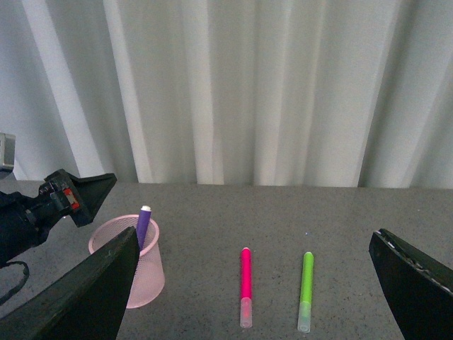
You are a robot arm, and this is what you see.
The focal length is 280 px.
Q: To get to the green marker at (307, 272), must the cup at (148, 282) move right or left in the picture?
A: right
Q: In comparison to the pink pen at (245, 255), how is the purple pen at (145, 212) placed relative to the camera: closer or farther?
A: closer
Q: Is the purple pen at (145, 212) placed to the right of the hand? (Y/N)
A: N
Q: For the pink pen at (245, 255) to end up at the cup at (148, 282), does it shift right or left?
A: left
